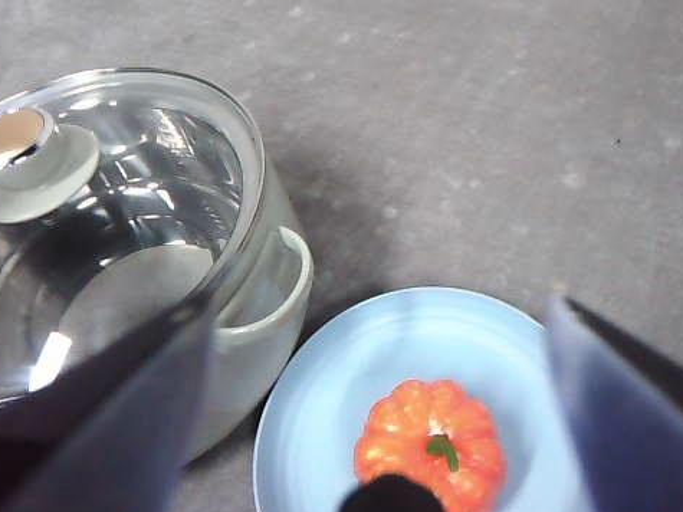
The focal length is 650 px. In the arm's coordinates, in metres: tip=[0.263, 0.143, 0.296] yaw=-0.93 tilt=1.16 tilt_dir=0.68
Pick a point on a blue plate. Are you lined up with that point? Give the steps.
Blue plate: at (424, 334)
Where the gripper would land if lowered straight down: (404, 480)
Gap right in the picture ~ 0.008 m
Gap up in the picture ~ 0.156 m
Picture right, in the arm's axes = (cos(yaw), sin(yaw)) = (cos(-0.93), sin(-0.93)) = (0.598, -0.802)
Picture up, in the arm's axes = (-sin(yaw), cos(yaw)) = (0.802, 0.598)
Move = gap right * picture right + gap up * picture up = 0.008 * (0.598, -0.802) + 0.156 * (0.802, 0.598) = (0.130, 0.087) m
Goal = tip + move = (0.263, 0.143) + (0.130, 0.087) = (0.393, 0.230) m
Length of the move = sqrt(0.130**2 + 0.087**2) = 0.156 m
Lined up (within 0.02 m)? 0.156 >= 0.02, so no
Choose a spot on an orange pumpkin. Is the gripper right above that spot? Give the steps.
Orange pumpkin: at (432, 435)
Where the gripper would land if lowered straight down: (404, 480)
Gap right in the picture ~ 0.009 m
Gap up in the picture ~ 0.068 m
Picture right, in the arm's axes = (cos(yaw), sin(yaw)) = (cos(-0.93), sin(-0.93)) = (0.598, -0.802)
Picture up, in the arm's axes = (-sin(yaw), cos(yaw)) = (0.802, 0.598)
Move = gap right * picture right + gap up * picture up = 0.009 * (0.598, -0.802) + 0.068 * (0.802, 0.598) = (0.060, 0.033) m
Goal = tip + move = (0.263, 0.143) + (0.060, 0.033) = (0.323, 0.176) m
Length of the move = sqrt(0.060**2 + 0.033**2) = 0.068 m
Lined up (within 0.02 m)? 0.068 >= 0.02, so no
